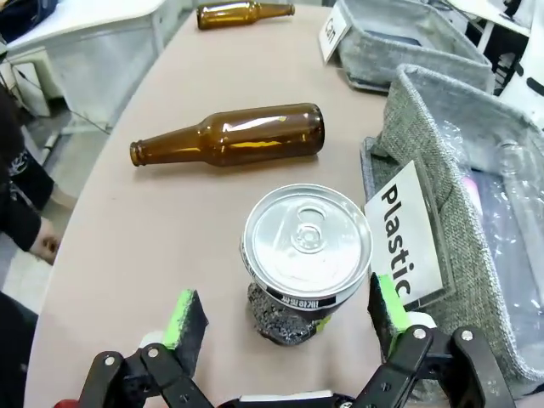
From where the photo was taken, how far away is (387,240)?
0.771ft

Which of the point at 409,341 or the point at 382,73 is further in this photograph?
the point at 382,73

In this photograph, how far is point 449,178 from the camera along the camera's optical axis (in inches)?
6.67

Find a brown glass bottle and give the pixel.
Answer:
(229, 137)

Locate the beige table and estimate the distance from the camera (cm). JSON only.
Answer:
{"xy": [170, 229], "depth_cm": 26.8}

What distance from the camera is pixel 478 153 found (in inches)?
12.36

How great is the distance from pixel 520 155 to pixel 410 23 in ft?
1.351

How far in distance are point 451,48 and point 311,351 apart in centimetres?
55.0

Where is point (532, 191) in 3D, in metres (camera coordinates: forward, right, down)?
(0.275, 0.311, -0.020)

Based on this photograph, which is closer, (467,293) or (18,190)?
(467,293)

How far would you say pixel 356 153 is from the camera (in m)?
0.331

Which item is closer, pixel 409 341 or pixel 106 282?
pixel 409 341

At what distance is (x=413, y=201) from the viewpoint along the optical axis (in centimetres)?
21.3

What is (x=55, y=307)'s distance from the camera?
8.53 inches

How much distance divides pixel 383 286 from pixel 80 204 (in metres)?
0.298

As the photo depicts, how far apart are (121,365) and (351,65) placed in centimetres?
42.7

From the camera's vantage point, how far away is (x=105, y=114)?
1.615 m

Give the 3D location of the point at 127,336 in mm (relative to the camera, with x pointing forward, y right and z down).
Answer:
(210, -114, 100)

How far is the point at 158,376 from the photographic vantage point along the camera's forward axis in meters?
0.083
